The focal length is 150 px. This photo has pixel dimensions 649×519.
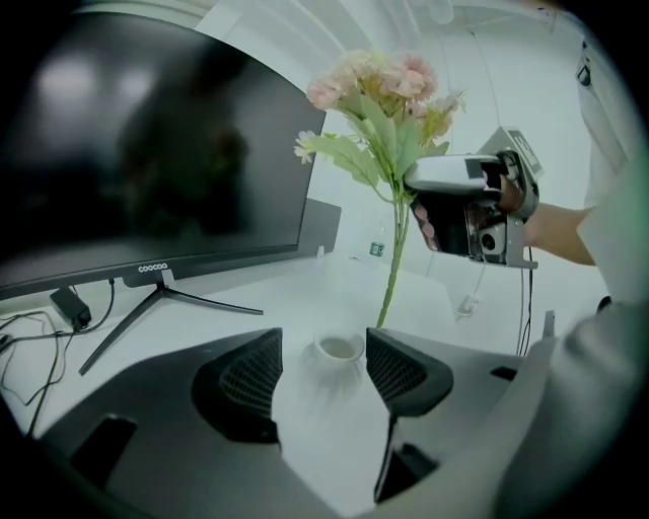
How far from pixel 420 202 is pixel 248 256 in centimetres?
30.3

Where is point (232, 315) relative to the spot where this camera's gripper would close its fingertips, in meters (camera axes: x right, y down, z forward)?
(-0.183, 0.056, 0.143)

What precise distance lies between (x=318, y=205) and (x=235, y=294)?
45.2 cm

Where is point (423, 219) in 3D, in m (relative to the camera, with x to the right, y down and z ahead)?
(0.101, -0.040, 0.141)

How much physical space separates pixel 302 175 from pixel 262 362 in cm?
35.2

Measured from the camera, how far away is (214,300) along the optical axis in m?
0.275

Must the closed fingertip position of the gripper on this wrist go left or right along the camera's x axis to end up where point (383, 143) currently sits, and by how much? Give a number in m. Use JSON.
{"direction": "right", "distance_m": 0.038}

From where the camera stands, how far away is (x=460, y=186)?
9.3 centimetres

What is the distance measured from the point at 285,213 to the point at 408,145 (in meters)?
0.279

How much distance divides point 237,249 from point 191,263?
8.7 centimetres

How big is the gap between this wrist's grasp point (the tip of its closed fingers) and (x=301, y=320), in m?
0.203

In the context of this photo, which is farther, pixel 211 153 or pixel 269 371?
pixel 211 153

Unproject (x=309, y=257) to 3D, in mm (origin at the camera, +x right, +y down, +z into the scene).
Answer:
(-69, 1, 664)

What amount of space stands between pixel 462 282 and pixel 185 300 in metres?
1.153

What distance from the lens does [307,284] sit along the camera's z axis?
1.443 feet

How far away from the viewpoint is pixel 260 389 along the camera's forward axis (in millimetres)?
61

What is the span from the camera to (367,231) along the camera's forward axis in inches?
39.55

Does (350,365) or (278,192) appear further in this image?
(278,192)

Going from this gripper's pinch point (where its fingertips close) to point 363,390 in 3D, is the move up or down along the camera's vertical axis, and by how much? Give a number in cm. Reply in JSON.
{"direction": "down", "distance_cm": 13.8}

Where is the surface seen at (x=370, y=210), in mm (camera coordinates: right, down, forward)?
(299, -316, 967)

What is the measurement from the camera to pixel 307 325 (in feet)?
0.919

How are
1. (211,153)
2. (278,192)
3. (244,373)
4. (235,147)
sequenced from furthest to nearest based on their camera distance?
(278,192) → (235,147) → (211,153) → (244,373)

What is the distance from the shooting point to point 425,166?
0.330ft

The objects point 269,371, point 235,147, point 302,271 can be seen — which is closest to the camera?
point 269,371

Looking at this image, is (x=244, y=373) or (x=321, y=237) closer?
(x=244, y=373)

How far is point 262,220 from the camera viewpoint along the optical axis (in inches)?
11.29

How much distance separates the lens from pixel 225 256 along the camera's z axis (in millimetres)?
253
